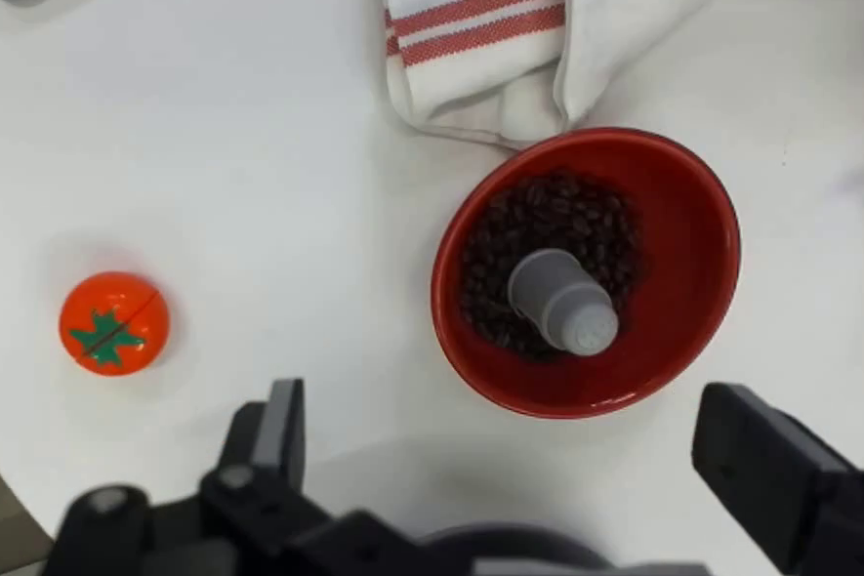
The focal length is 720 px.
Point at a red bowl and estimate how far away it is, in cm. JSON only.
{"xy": [680, 267], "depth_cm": 41.2}
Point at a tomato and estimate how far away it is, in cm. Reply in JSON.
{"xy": [113, 325], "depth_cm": 38.7}
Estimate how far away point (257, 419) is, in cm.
14.7
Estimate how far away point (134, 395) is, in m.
0.453
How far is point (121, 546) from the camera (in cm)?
9.8
